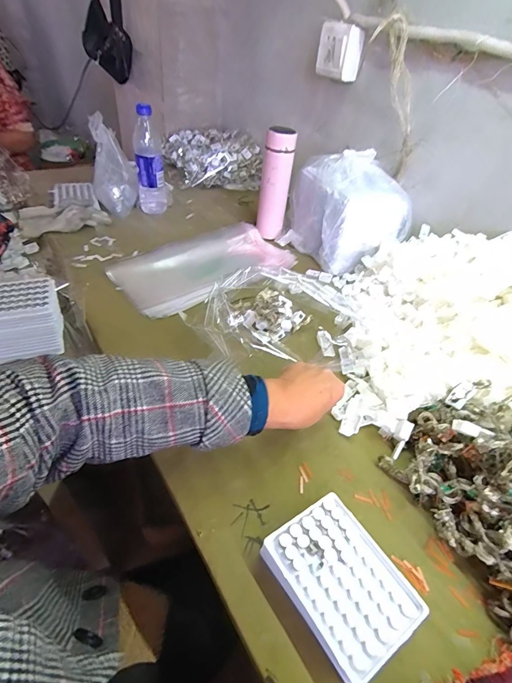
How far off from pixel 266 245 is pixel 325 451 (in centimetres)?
53.6

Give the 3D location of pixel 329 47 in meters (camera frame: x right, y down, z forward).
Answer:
(0.152, -0.602, 0.760)

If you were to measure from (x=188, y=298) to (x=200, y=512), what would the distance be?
386 mm

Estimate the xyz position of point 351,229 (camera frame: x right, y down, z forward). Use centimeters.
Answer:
(19.2, -22.2, 72.0)

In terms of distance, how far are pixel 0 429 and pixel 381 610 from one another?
349 millimetres

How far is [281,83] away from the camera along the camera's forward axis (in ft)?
3.22

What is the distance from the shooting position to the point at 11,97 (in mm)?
1196

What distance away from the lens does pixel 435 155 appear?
686mm

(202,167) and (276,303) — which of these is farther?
(202,167)

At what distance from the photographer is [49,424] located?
0.28 metres

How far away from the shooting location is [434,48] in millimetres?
626

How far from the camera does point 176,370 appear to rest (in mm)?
363

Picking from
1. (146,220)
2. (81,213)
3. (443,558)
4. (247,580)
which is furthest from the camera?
(146,220)

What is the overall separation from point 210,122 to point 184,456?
3.890 ft

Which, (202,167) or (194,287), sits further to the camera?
(202,167)

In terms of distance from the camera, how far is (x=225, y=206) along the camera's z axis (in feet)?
3.12

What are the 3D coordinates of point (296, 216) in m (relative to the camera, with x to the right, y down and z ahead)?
(0.094, -0.289, 0.843)

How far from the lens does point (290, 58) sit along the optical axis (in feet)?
3.03

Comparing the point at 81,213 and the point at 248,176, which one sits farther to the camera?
the point at 248,176

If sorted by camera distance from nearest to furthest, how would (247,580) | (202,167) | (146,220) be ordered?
(247,580)
(146,220)
(202,167)

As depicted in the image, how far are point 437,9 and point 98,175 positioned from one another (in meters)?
0.74

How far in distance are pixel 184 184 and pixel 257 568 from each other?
0.95 metres

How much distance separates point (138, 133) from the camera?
0.81 m
